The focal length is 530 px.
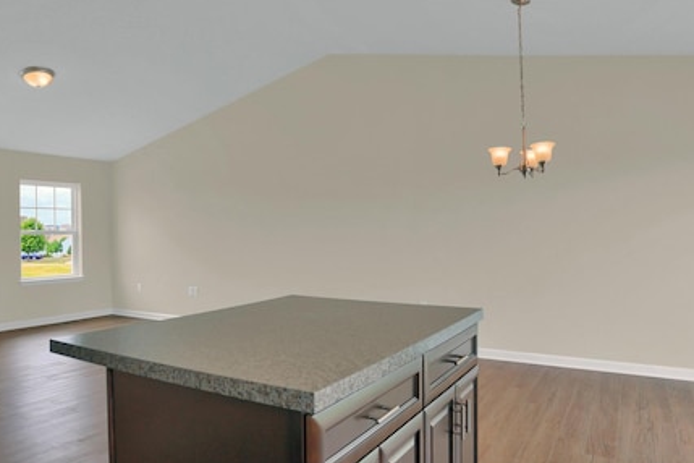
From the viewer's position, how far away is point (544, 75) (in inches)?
193

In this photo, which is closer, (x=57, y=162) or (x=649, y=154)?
(x=649, y=154)

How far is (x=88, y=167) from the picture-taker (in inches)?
284

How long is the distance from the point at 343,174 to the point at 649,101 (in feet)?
9.22

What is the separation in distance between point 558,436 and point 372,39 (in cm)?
352

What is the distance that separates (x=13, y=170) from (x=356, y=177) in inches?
167

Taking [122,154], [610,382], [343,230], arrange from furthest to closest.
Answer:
[122,154], [343,230], [610,382]

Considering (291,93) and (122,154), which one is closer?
(291,93)

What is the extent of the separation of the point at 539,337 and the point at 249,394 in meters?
4.36

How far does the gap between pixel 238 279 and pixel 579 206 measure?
3.80 m

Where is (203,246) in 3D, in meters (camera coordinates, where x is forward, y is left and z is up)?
(6.68, 1.85, -0.19)

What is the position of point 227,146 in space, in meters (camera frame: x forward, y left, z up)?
(6.50, 1.49, 1.05)

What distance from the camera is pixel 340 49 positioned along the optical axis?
5431 millimetres

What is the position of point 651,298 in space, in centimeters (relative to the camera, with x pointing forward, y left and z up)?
(459, -245, -54)

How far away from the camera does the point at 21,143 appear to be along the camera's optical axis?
19.9ft

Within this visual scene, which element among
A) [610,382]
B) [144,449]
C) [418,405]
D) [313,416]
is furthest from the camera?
[610,382]

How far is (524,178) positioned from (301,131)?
2.45 m

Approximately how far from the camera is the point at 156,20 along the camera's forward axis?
409cm

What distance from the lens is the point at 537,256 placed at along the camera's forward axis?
16.3ft

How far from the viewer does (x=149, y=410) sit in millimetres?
1317

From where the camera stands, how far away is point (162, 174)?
6.97 m

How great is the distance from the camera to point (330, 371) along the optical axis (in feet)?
3.93

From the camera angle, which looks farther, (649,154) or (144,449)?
(649,154)
